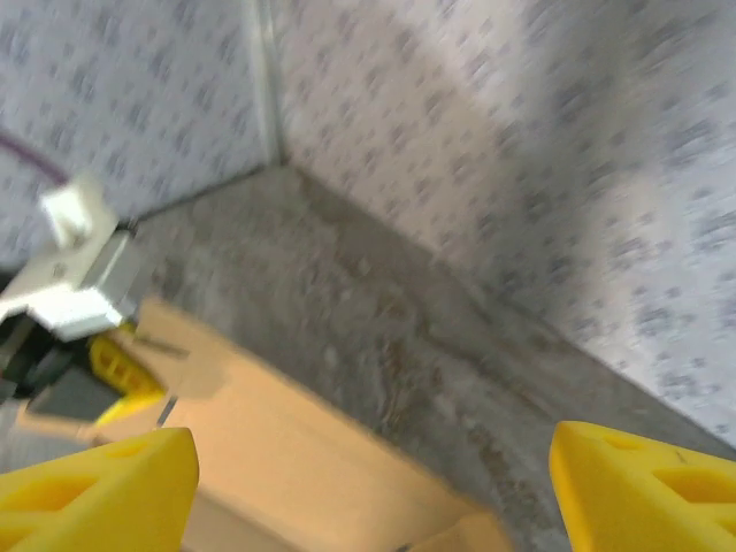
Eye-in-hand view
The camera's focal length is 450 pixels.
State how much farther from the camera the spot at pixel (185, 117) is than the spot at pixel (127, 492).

about 698 mm

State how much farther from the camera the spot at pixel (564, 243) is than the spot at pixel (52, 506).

about 470 mm

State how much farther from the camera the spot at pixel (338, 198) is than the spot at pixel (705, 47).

about 476 mm

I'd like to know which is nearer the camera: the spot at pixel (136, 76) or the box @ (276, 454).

the box @ (276, 454)

